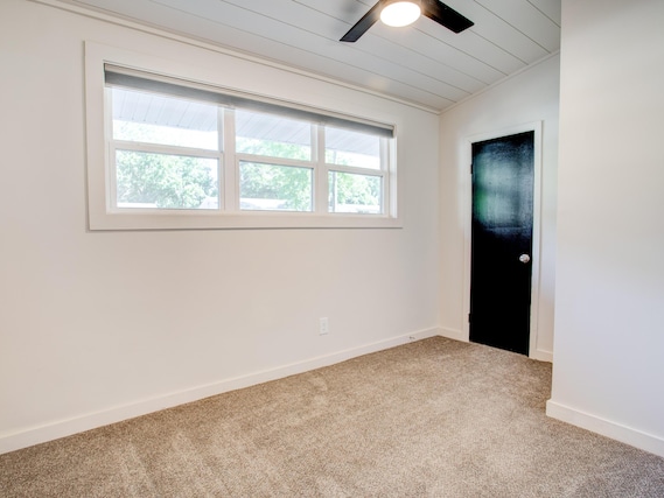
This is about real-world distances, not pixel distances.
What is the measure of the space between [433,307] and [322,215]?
180 centimetres

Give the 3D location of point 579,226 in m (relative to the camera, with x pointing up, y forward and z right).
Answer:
(0.13, 2.10, 1.45)

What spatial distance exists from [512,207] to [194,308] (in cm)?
293

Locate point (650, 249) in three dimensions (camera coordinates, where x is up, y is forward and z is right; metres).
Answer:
(0.00, 1.86, 1.65)

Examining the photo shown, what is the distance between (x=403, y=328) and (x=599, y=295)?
1.86 meters

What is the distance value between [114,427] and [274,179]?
1946 millimetres

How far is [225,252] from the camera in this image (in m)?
2.48

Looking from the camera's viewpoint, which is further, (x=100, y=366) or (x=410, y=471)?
(x=100, y=366)

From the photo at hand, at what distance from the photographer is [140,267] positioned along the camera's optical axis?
217cm

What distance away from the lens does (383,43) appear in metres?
2.61

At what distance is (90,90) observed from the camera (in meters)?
1.97

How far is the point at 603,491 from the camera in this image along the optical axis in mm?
1573

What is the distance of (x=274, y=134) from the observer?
278 centimetres

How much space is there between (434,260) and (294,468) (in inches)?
107

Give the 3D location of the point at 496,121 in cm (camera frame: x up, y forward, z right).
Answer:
(122, 342, 158)

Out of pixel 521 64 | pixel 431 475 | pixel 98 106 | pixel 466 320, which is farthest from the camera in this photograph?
pixel 466 320

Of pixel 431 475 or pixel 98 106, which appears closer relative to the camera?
pixel 431 475

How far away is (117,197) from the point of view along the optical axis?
7.10 feet

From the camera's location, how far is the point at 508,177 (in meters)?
3.37

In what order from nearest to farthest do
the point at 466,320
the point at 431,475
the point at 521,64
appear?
the point at 431,475 < the point at 521,64 < the point at 466,320

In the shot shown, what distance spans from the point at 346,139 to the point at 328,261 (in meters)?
1.14

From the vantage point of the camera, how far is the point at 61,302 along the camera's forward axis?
6.37 feet

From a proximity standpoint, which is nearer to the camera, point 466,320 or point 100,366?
point 100,366
